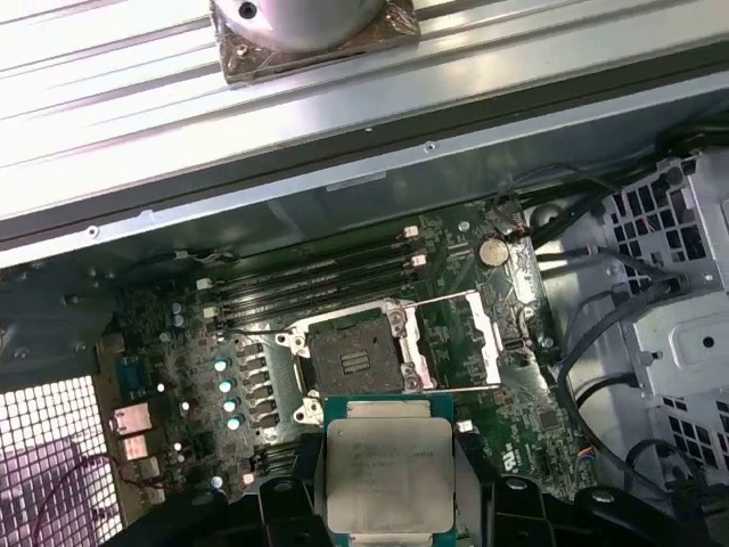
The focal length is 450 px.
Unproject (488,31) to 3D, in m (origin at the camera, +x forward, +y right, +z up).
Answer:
(0.357, 0.101, 0.197)

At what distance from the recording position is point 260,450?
314 millimetres

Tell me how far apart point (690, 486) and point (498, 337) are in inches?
5.37

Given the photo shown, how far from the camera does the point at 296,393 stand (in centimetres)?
31.8

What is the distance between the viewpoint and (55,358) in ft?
0.801

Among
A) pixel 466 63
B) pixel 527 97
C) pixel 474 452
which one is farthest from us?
pixel 466 63

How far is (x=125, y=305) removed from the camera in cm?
32.5

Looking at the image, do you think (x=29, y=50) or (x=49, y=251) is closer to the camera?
(x=49, y=251)

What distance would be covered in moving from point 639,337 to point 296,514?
8.40 inches

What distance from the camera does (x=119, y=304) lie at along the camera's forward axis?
0.325 meters

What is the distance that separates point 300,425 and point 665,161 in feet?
0.941

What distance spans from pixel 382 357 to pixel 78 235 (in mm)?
200

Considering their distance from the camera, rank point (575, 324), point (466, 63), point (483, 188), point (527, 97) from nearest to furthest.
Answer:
1. point (527, 97)
2. point (483, 188)
3. point (575, 324)
4. point (466, 63)

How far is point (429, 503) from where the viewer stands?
152 mm

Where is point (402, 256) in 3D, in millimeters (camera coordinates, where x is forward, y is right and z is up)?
(321, 29, 15)

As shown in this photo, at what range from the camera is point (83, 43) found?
36.5 cm

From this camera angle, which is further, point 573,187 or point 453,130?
point 573,187

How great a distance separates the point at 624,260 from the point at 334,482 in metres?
0.266

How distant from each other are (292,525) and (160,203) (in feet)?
0.441

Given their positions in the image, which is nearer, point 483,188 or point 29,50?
point 483,188

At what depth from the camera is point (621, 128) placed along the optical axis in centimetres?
24.4

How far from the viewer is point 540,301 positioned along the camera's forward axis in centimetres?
32.0

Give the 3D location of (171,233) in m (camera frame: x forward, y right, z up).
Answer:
(0.240, -0.101, 0.024)
